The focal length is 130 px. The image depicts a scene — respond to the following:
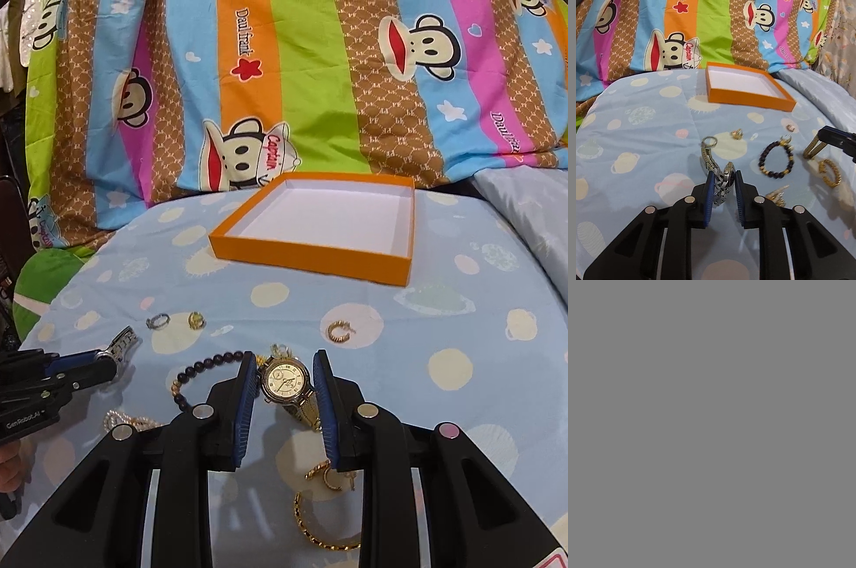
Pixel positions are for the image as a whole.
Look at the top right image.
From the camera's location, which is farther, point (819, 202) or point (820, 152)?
point (820, 152)

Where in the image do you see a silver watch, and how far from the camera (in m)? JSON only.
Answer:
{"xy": [722, 183], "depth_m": 0.119}

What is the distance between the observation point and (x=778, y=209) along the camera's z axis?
0.196ft

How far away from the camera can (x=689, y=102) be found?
245 millimetres

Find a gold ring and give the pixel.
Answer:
[737, 134]

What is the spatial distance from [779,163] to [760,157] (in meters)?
0.032

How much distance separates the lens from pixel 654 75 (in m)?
0.317

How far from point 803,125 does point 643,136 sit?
0.319m

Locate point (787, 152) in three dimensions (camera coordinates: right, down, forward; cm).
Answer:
(11.3, 2.0, 19.0)

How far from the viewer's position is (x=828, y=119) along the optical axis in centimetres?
32.0

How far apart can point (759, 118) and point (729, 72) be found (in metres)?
0.233

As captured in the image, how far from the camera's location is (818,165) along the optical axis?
18.0cm

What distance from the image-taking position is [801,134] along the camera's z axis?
0.233 m

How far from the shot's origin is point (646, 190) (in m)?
0.125

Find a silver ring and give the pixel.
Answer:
[710,141]

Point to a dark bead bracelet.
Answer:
(775, 159)

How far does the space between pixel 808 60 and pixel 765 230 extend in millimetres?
1165

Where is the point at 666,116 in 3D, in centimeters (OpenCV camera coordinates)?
(-8.4, -3.9, 20.8)

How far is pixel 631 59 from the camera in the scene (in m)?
0.335

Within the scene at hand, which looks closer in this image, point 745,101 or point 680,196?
point 680,196

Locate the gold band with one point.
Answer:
(814, 148)

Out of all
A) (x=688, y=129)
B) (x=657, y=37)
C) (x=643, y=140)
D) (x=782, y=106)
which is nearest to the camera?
(x=643, y=140)

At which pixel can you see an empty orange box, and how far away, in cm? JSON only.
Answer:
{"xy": [745, 100], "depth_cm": 25.1}
